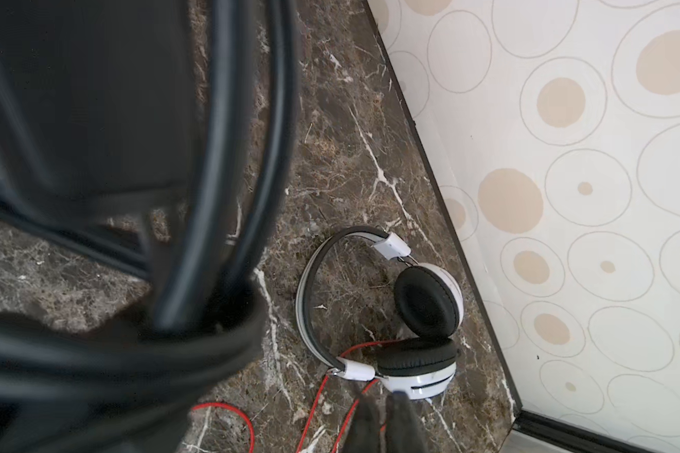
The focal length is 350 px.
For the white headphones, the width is 0.20 m.
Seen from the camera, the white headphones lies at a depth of 0.40 m.
